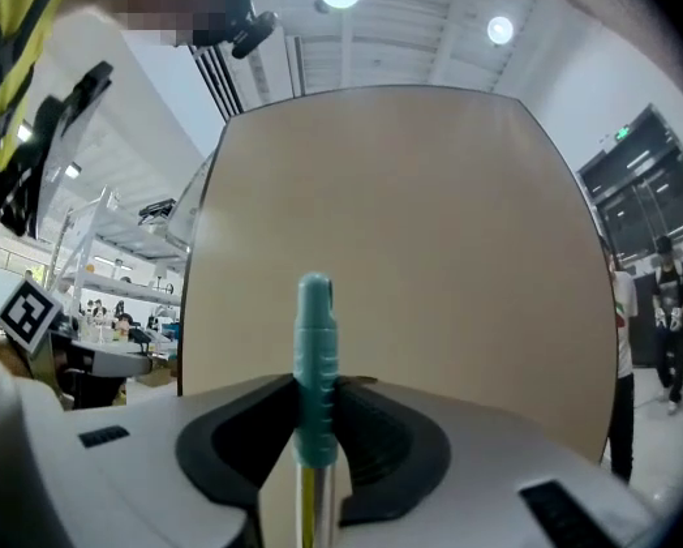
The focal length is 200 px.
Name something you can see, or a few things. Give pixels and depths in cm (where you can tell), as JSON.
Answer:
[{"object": "metal shaft", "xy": [310, 508]}, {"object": "tall brown panel", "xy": [404, 235], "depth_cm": 29.7}, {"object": "person", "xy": [666, 326]}]

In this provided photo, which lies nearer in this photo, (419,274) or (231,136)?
(419,274)

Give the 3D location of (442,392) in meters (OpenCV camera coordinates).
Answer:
(0.141, 0.158, 0.234)

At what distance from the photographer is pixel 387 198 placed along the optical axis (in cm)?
31.6

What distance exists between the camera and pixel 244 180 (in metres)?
0.358

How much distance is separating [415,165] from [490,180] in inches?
5.86

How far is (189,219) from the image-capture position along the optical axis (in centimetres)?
40.4

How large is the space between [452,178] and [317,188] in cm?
24.5

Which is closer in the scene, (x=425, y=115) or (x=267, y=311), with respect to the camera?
(x=267, y=311)

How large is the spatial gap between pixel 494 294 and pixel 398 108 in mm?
436

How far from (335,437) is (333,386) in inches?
1.28

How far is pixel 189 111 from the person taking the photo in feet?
3.328

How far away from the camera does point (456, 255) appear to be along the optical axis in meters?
0.282

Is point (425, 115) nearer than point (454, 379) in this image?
No

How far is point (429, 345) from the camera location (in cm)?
25.3

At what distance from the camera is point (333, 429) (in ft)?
0.288

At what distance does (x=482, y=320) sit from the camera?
0.254 m

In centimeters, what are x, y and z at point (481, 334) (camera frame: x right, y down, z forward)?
(20.1, 8.4, 24.9)
